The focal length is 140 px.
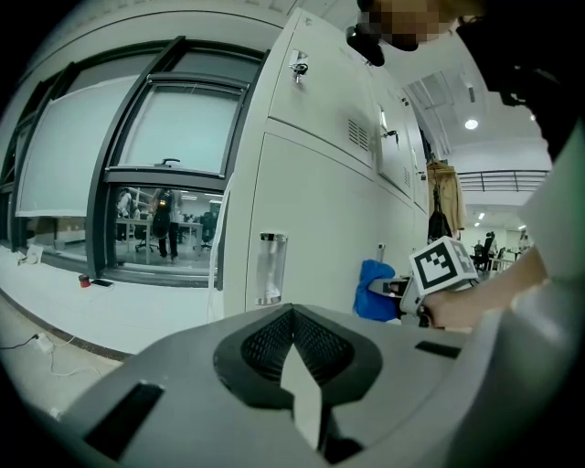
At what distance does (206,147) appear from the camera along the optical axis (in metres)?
0.742

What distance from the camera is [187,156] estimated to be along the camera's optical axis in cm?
69.7

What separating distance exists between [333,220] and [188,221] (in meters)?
0.905

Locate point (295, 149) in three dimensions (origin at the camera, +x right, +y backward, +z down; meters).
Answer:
(0.006, -0.197, -0.136)

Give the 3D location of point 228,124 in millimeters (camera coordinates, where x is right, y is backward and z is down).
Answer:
(-453, -789, -800)

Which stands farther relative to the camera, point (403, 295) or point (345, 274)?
point (345, 274)

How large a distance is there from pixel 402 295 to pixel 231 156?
3.353 feet

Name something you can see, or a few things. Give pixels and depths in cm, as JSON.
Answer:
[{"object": "door", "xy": [320, 219], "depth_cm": 22.7}, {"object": "blue cloth", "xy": [370, 305], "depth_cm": 25.4}]

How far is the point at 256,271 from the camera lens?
0.605 feet

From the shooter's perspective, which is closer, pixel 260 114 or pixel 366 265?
pixel 260 114

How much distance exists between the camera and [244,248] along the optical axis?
17.4cm

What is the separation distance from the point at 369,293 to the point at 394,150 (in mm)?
440

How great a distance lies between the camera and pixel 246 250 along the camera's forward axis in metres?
0.176

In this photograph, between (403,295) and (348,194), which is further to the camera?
(348,194)

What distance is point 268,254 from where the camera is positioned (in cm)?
19.1

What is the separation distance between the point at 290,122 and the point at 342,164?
0.406ft

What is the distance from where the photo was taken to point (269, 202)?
0.186m

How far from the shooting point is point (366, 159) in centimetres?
27.7
